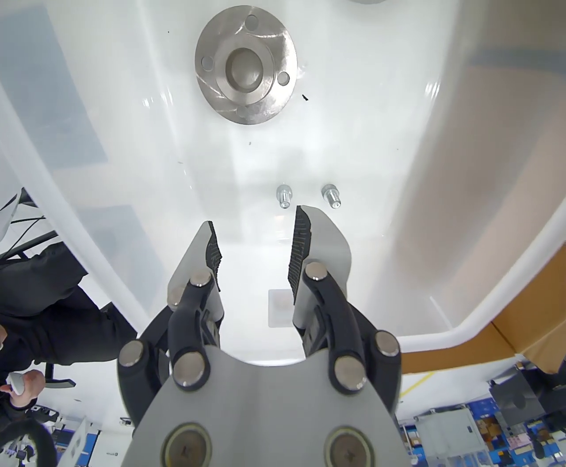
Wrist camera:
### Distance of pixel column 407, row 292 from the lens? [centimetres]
16.0

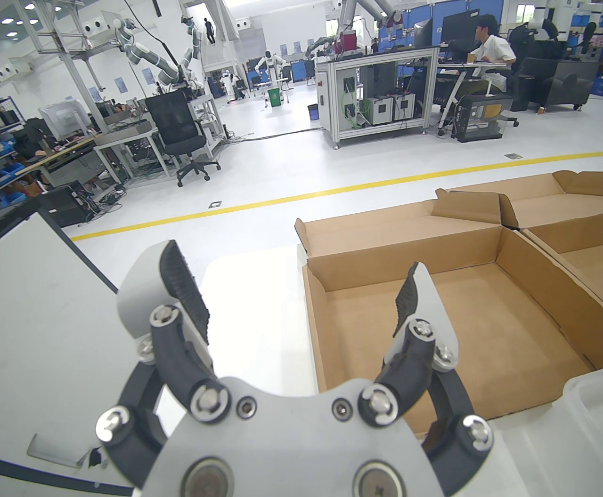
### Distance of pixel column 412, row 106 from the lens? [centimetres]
266.9

